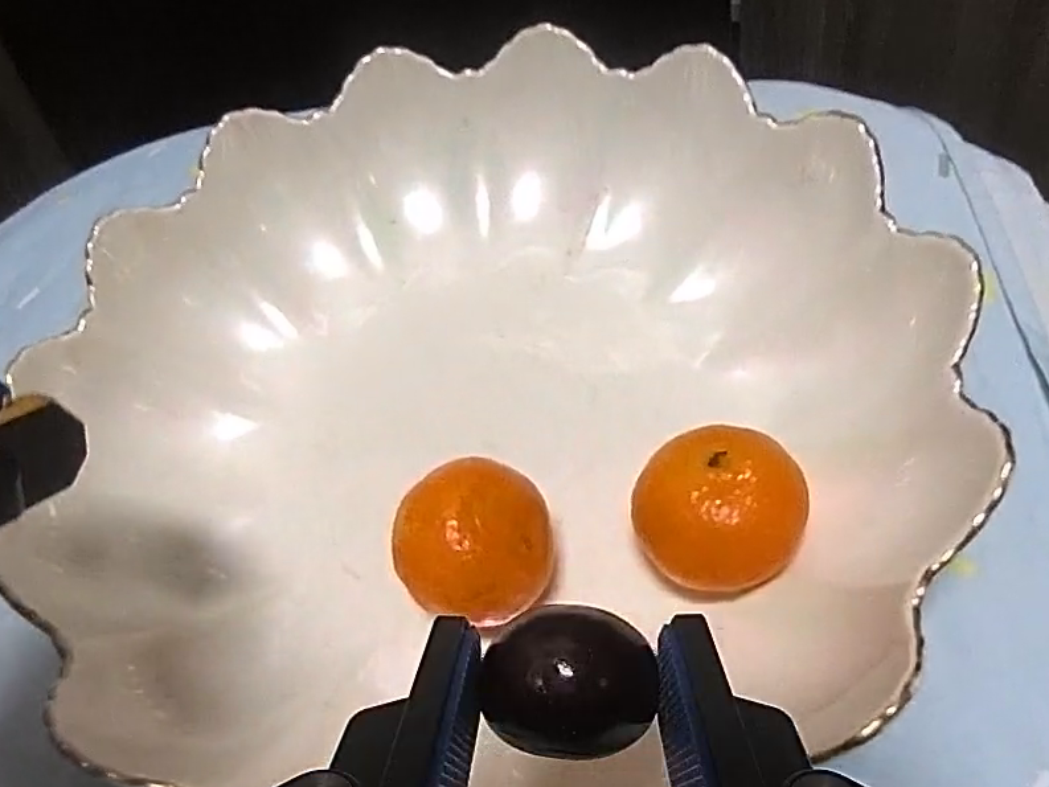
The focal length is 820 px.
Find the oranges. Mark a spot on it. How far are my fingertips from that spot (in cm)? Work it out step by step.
Where the fingertips would meet: at (576, 644), depth ≈ 12.9 cm
Oranges: at (474, 537), depth ≈ 19.9 cm
Forward = object depth − fingertip depth = 19.9 − 12.9 = 7.0 cm
Right of the fingertips ≈ -2.5 cm
Down from the fingertips ≈ -0.7 cm
Distance = √(forward² + right² + down²) = √(7.0² + (-2.5)² + (-0.7)²) = 7.5 cm
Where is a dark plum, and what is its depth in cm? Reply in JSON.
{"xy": [570, 683], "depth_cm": 11.0}
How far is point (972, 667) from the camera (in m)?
0.203
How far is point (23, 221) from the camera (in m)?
0.373
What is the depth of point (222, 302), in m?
0.276
